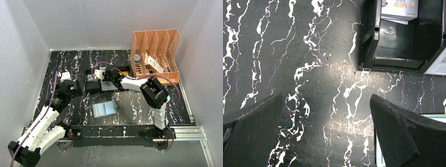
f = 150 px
> How far is the black rectangular tray at x=369, y=38 from me, looking through this camera?
I'd say 25.0 centimeters.
> To grab the black rectangular tray at x=369, y=38, do I steer left or right?
For the black rectangular tray at x=369, y=38, it's right.
